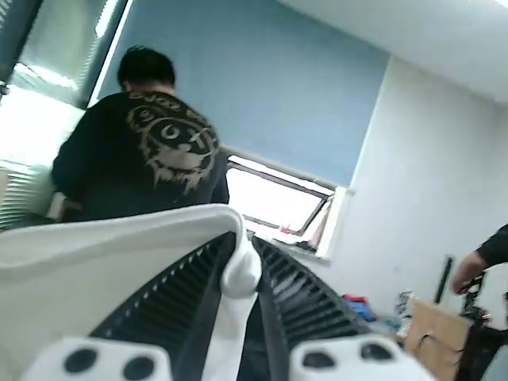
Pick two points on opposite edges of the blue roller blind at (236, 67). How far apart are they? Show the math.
Actual span ≈ 139.3 cm
Edge pixels: (125, 27), (369, 116)
Span in the image = √((369 - 125)² + (116 - 27)²) = 260 px
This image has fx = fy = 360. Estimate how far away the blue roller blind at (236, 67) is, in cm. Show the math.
Distance from the camera = focal length · actual span / span in the image = 360 · 139.3 / 260 = 192.9 cm
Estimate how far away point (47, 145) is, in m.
1.765
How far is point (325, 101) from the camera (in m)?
2.009
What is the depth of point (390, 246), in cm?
208.2
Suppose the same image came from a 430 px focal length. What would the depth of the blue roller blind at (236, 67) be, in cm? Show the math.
Distance from the camera = focal length · actual span / span in the image = 430 · 139.3 / 260 = 230.4 cm
